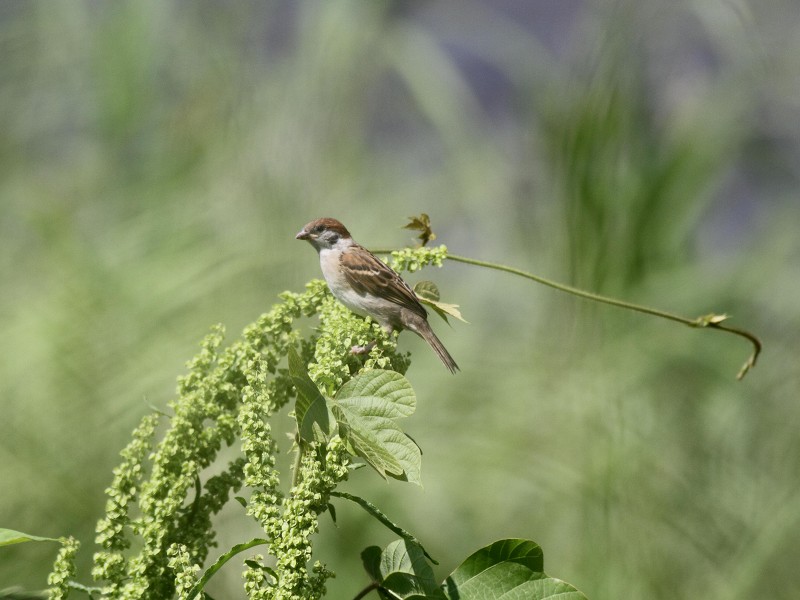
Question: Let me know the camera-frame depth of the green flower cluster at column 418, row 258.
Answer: ~0.735 m

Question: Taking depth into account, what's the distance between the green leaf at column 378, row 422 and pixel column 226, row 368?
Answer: ~0.103 m

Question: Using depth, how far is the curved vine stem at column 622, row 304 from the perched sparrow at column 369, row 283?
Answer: ~0.190 m

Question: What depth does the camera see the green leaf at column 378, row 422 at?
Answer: ~0.654 m

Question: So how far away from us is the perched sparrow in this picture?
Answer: ~0.869 m

